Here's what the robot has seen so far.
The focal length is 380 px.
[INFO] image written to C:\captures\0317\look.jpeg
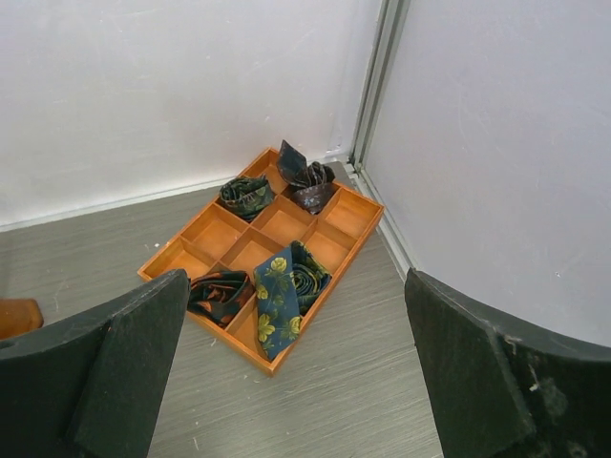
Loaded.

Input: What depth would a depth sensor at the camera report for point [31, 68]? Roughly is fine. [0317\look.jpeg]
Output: around 49 cm
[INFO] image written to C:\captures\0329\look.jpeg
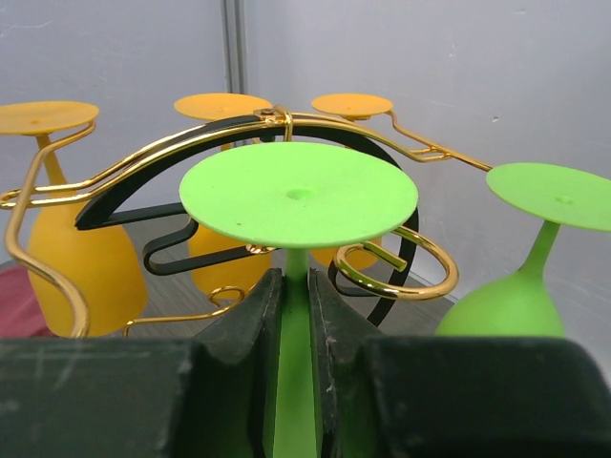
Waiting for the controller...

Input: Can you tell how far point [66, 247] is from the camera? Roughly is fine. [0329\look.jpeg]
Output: around 27 cm
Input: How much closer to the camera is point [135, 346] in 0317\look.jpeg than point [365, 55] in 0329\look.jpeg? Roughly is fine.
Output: 40 cm
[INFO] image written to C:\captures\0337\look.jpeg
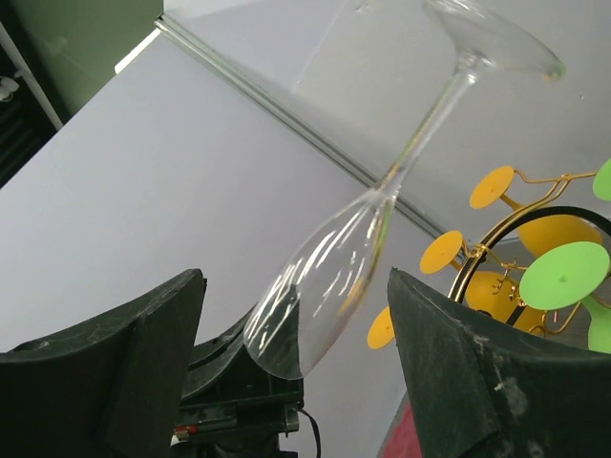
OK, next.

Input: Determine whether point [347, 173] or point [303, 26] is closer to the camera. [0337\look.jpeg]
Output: point [303, 26]
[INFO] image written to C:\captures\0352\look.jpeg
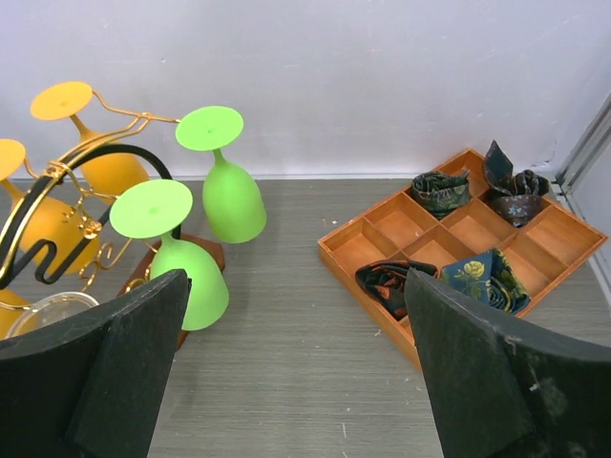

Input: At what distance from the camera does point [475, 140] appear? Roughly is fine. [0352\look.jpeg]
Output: around 67 cm
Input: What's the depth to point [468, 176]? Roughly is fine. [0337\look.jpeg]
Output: around 78 cm
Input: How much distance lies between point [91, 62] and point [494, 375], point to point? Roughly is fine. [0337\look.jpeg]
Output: around 211 cm
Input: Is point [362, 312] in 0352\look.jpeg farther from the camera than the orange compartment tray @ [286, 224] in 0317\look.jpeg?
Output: nope
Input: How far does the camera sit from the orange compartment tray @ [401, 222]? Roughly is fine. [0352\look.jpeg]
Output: around 64 cm
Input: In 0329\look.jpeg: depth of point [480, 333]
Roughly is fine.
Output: around 22 cm
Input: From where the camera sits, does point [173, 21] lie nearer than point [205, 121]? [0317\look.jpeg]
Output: yep
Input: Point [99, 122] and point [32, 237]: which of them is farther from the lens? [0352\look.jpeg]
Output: point [99, 122]
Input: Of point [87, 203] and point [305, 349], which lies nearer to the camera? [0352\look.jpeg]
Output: point [305, 349]
